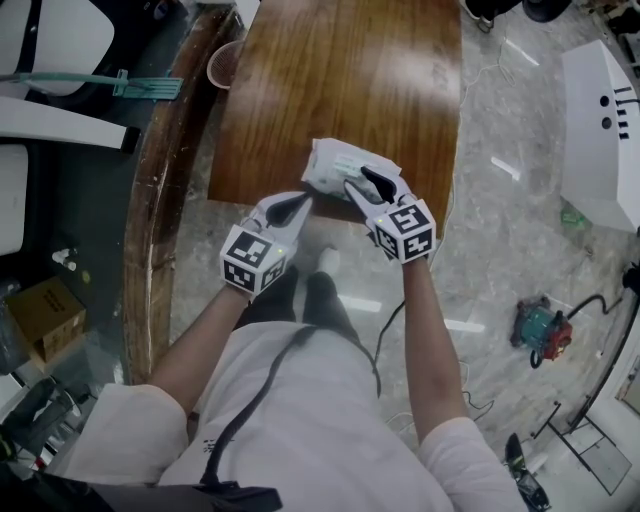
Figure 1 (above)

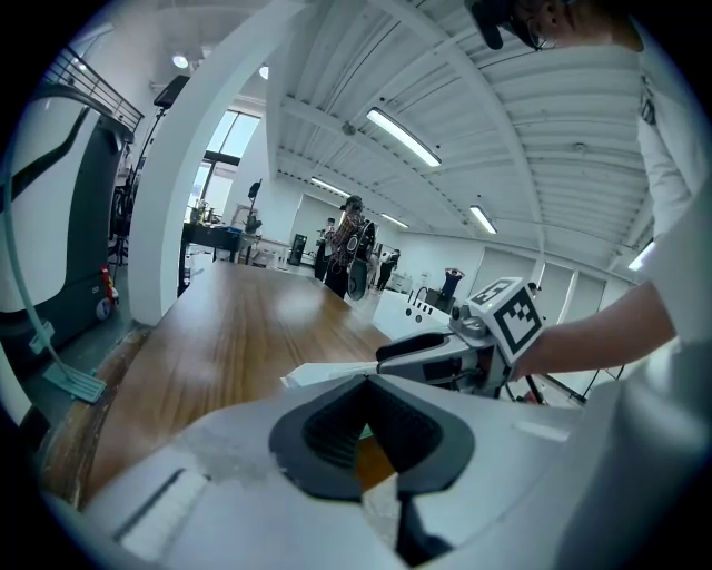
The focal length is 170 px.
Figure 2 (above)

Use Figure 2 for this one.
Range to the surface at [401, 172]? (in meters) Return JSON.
{"result_m": 2.61}
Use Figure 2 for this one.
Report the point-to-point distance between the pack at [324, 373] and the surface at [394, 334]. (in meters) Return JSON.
{"result_m": 2.37}
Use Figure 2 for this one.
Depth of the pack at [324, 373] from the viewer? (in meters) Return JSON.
{"result_m": 0.22}
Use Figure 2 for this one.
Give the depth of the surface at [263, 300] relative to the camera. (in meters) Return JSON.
{"result_m": 0.50}
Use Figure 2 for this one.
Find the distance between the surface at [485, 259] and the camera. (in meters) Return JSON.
{"result_m": 3.90}
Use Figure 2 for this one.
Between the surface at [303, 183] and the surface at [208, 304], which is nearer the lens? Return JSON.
{"result": "surface at [208, 304]"}
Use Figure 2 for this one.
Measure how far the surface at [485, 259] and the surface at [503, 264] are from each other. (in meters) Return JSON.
{"result_m": 0.49}
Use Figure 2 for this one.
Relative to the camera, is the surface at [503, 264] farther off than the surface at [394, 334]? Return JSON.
{"result": true}
